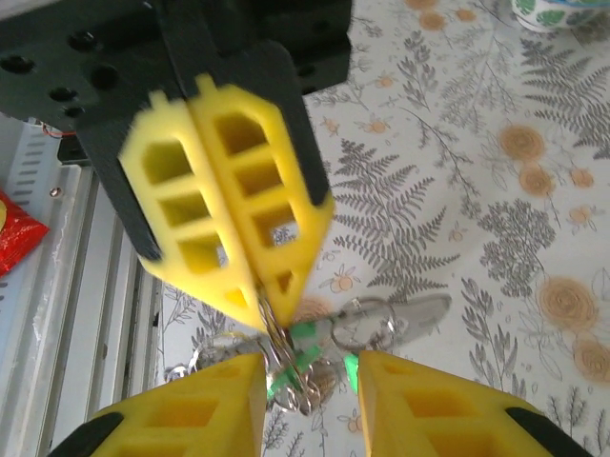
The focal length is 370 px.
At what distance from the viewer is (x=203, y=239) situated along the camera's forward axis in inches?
3.73

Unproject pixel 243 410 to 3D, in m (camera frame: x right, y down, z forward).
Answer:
(-0.011, 0.033, 0.066)

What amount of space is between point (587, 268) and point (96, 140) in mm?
337

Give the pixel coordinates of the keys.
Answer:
[305,333]

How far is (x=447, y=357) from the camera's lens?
10.39 inches

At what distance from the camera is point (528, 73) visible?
370 mm

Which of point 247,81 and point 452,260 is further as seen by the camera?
point 452,260

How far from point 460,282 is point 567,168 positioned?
0.149 metres

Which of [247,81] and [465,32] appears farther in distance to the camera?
[465,32]

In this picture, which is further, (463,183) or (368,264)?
(463,183)

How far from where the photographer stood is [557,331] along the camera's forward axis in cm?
26.8

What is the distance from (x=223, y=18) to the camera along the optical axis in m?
0.083

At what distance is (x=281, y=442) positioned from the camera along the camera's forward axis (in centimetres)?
24.7

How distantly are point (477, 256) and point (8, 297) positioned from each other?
37.8 cm

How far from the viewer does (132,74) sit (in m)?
0.089

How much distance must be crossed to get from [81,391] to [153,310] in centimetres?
7.3

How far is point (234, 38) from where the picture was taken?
3.29 inches

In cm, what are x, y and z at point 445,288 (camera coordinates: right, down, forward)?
(10.6, 4.7, 28.5)
